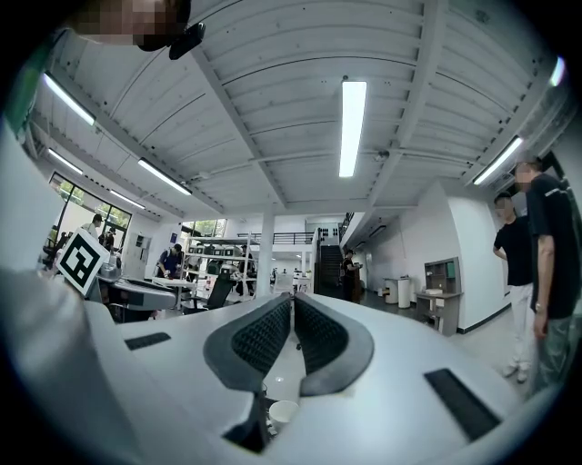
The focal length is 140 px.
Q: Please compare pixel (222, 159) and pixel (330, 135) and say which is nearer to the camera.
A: Pixel (330, 135)
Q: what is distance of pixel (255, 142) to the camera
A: 5.8 ft
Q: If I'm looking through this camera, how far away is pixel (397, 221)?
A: 11.8 ft
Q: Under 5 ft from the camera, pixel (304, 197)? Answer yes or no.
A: No
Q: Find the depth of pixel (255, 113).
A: 4.4 ft
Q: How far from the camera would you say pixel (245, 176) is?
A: 8.2 ft
